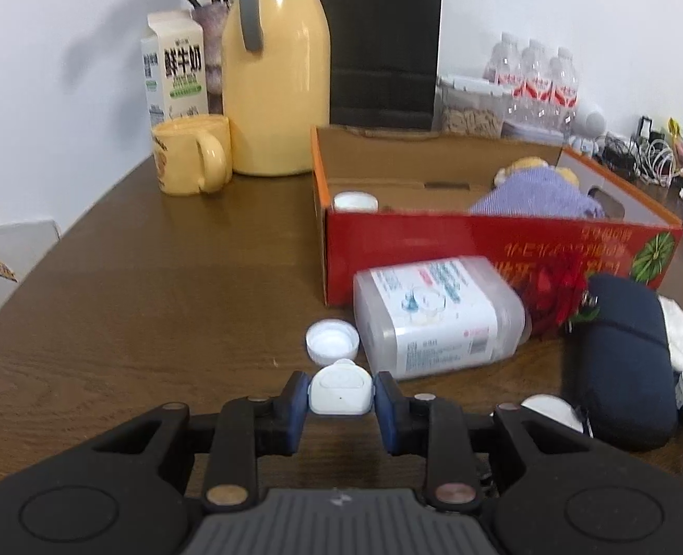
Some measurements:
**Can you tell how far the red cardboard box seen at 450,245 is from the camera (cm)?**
23.5cm

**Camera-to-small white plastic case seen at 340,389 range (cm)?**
13.4cm

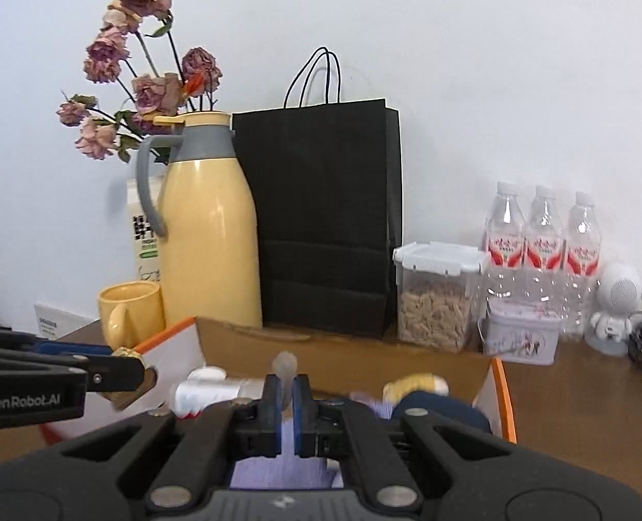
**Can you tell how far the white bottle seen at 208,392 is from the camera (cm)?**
29.7cm

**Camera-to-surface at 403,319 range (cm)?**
51.1cm

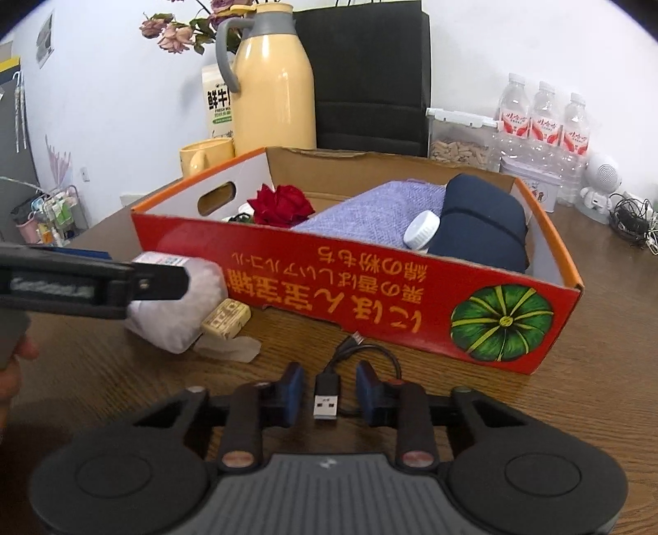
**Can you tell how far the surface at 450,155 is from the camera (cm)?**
42.6cm

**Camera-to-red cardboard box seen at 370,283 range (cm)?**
16.6cm

